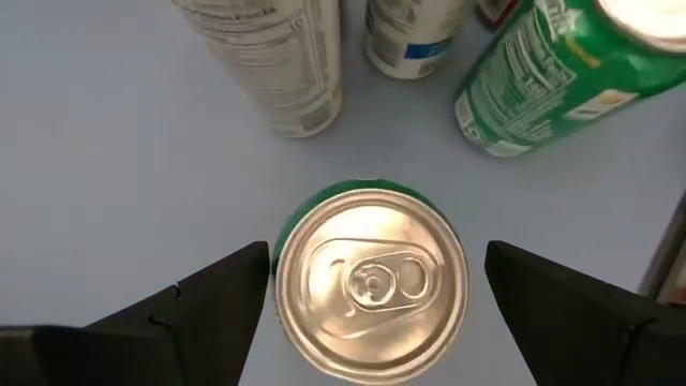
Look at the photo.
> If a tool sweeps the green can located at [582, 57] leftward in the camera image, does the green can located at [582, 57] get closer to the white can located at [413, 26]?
Yes.
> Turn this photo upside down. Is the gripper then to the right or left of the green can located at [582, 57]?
Right.
